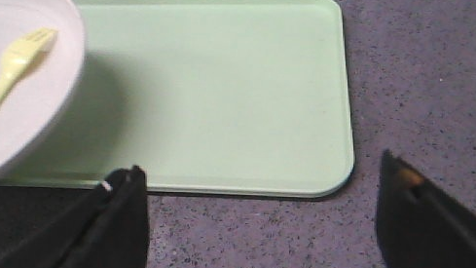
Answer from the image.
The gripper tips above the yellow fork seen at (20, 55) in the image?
No.
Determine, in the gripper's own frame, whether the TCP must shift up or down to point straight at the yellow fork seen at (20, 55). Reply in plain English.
For pointing at the yellow fork seen at (20, 55), the required vertical shift in gripper coordinates is down.
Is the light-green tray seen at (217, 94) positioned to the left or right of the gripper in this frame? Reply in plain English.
For the light-green tray seen at (217, 94), it's left.
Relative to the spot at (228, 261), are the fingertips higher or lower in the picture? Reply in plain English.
In the picture, the fingertips appear higher than the spot at (228, 261).
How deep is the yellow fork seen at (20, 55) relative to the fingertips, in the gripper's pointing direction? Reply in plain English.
26.0 centimetres or so.
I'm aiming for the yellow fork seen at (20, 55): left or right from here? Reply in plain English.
Hmm, left.
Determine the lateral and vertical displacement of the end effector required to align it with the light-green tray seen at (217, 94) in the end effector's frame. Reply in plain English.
Move the gripper 3.5 centimetres left and 10.3 centimetres down.
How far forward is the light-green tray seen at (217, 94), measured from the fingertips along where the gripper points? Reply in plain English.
30.0 centimetres ahead.
